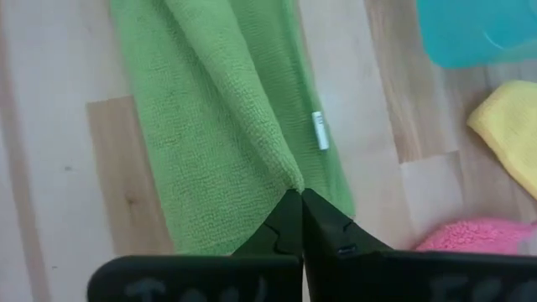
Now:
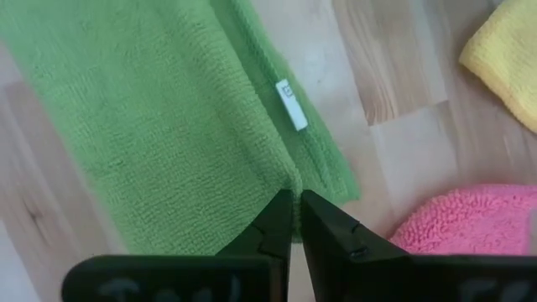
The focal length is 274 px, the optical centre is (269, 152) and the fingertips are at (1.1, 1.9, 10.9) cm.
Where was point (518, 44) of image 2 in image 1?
[509, 118]
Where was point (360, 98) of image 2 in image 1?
[394, 142]
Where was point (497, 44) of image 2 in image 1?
[495, 115]
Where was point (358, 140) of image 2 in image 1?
[391, 174]
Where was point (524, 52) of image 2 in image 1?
[514, 124]
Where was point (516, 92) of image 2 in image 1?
[507, 151]
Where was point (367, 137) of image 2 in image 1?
[398, 173]
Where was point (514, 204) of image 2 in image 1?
[507, 235]
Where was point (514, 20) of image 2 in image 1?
[507, 101]
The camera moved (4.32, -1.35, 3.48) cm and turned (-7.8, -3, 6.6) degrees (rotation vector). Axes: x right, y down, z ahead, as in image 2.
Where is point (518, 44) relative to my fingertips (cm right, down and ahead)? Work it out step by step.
Match in image 1: (509, 118)
Lens distortion: small, but the point shifts too little to triangulate reliably
Depth ≈ 12.7 cm
Right of the camera = (x − centre x) × depth / focal length = (518 − 269) × 12.7 / 274 = 11.5 cm
Down from the camera = (y − centre y) × depth / focal length = (44 − 152) × 12.7 / 274 = -5.0 cm
Offset = (right, down, depth) − fingertips = (11.5, -5.0, 12.7) − (1.1, 1.9, 10.9) = (10.4, -6.9, 1.8) cm
Would the fingertips close on that exact spot? no
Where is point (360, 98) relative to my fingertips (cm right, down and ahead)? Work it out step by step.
Match in image 1: (394, 142)
Lens distortion: small
Without the rotation = (394, 142) rotated by (7.8, 3, -6.6) degrees = (410, 88)
Disparity in x = 410 − 360 = 50 px
Pixels from centre = 410 − 269 = 141 px
Depth = (focal length × move right − pixels from centre × move ahead) / disparity = (274 × 4.32 − 141 × 3.48) / 50 = (1183.68 − 490.68) / 50 = 693 / 50 = 13.9 cm
Right of the camera = (x − centre x) × depth / focal length = (360 − 269) × 13.9 / 274 = 4.6 cm
Down from the camera = (y − centre y) × depth / focal length = (98 − 152) × 13.9 / 274 = -2.7 cm
Offset = (right, down, depth) − fingertips = (4.6, -2.7, 13.9) − (1.1, 1.9, 10.9) = (3.5, -4.6, 3.0) cm
Would the fingertips close on that exact spot? no
